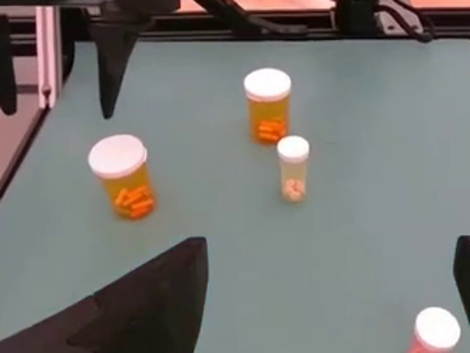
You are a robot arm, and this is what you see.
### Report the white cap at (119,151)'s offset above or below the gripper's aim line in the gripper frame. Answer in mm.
Move 61mm down.

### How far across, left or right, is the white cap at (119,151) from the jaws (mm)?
Roughly 149mm to the left.

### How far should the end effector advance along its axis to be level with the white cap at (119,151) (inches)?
That'd be 10.6in.

